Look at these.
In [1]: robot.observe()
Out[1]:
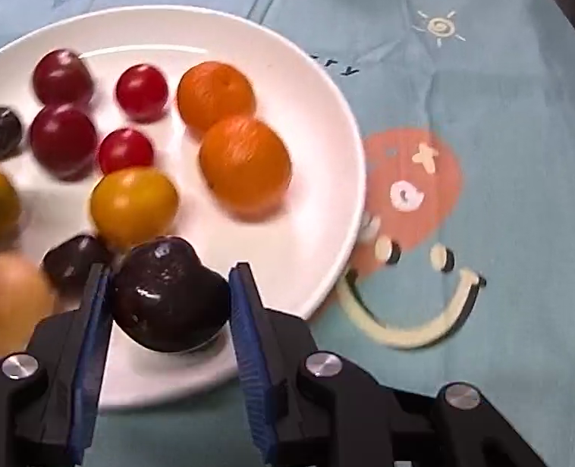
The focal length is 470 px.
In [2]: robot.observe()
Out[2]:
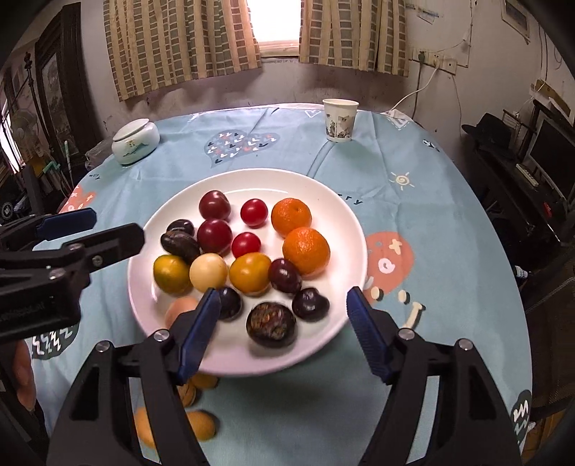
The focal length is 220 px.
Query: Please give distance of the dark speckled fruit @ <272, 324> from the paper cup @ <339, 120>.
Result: 37.7 centimetres.
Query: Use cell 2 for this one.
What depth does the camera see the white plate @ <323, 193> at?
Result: 26.0 centimetres.
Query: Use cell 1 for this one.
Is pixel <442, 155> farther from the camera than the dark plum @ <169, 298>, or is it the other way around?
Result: Pixel <442, 155>.
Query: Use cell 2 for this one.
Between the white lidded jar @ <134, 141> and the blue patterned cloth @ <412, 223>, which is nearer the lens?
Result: The blue patterned cloth.
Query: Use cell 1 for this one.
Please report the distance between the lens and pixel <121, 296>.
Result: 11.5 centimetres.
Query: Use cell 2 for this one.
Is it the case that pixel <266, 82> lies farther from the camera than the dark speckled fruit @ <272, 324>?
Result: Yes.
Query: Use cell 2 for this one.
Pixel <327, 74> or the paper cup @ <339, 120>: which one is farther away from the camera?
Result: Pixel <327, 74>.
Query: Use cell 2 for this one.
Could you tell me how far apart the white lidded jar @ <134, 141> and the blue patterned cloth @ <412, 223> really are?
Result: 58.0 centimetres.
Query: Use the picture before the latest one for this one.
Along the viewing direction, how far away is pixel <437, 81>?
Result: 29.4 centimetres.
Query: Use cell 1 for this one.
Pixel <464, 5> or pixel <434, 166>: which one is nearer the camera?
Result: Pixel <434, 166>.
